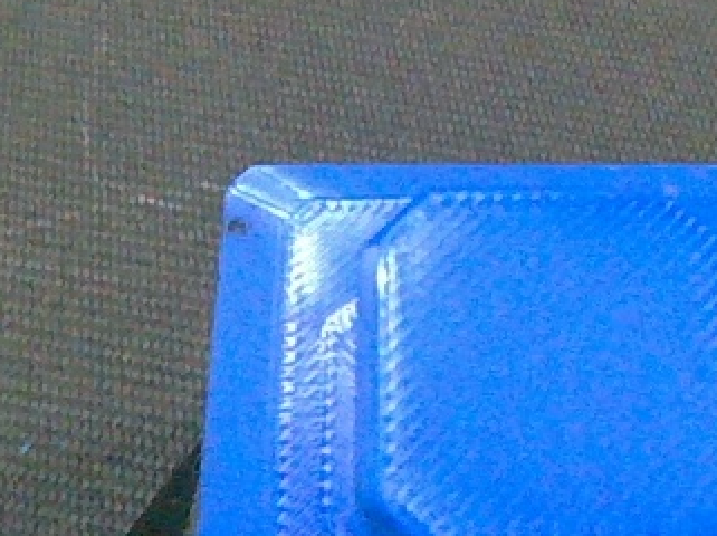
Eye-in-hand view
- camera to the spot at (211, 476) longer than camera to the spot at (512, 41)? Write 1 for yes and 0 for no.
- 0
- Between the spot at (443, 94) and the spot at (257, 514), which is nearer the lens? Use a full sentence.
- From the camera's viewpoint, the closer of the spot at (257, 514) and the spot at (443, 94) is the spot at (257, 514).
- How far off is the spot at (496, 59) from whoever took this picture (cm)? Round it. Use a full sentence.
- The distance between the lens and the spot at (496, 59) is 16 centimetres.
